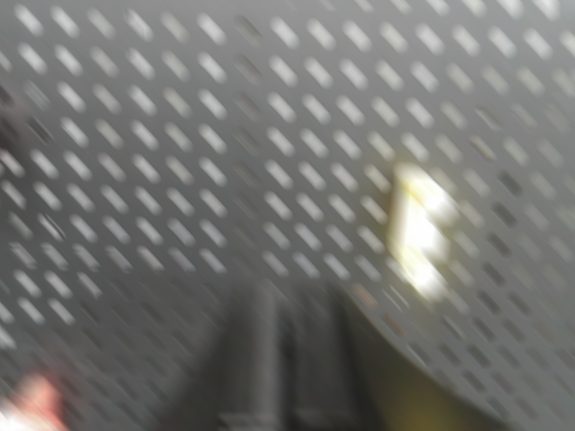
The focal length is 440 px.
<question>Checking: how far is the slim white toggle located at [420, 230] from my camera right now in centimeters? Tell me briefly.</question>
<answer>Maybe 20.3 cm.</answer>
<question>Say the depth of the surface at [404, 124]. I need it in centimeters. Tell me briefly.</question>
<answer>21.3 cm from the camera.</answer>
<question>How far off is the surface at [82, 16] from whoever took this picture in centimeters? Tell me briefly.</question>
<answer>20.0 cm, roughly.</answer>
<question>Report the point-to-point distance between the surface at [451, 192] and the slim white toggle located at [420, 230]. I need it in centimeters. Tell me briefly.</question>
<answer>approx 3.3 cm</answer>
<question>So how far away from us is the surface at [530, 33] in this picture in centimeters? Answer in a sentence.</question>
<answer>I'd say 20.4 cm.</answer>
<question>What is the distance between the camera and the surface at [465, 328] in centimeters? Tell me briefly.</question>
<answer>24.1 cm or so.</answer>
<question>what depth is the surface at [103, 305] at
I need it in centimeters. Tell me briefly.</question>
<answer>Roughly 23.6 cm from the viewpoint.</answer>
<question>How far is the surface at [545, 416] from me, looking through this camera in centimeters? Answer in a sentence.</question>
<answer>I'd estimate 25.9 cm.</answer>
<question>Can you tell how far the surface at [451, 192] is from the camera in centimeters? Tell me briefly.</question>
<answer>Roughly 22.1 cm.</answer>
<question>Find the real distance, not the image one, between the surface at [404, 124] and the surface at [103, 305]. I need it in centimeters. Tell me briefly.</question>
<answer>About 18.0 cm, straight-line.</answer>
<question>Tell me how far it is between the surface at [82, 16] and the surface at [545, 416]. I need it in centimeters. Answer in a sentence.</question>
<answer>My estimate is 32.3 cm.</answer>
